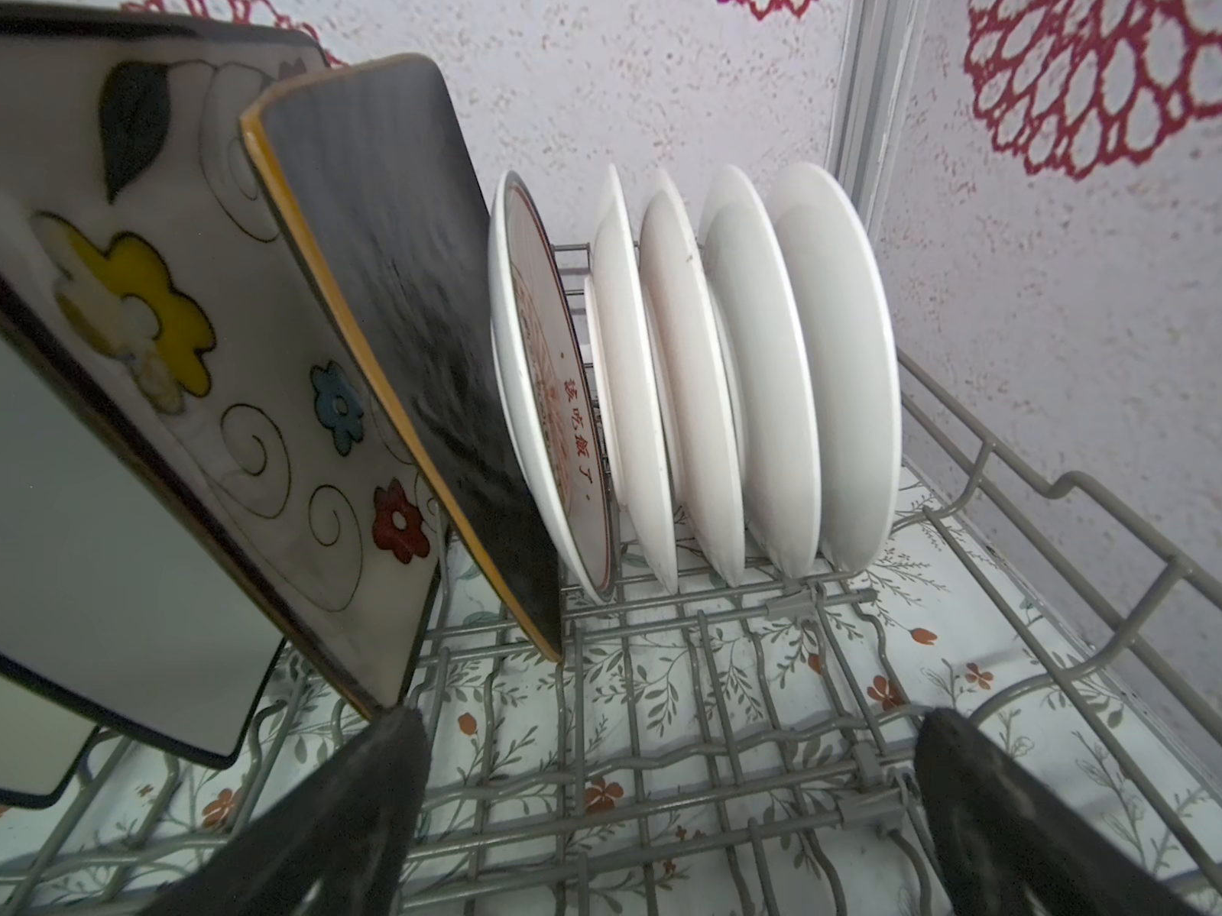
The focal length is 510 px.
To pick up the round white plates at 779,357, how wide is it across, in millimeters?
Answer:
23 millimeters
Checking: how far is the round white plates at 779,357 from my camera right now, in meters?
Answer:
0.165 meters
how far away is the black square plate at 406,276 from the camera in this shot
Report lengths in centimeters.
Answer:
16.2 centimeters
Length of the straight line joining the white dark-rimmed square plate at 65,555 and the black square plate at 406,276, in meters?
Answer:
0.132 meters
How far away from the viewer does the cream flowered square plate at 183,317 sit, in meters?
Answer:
0.148 meters
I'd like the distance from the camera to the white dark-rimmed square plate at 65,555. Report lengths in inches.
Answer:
6.2 inches
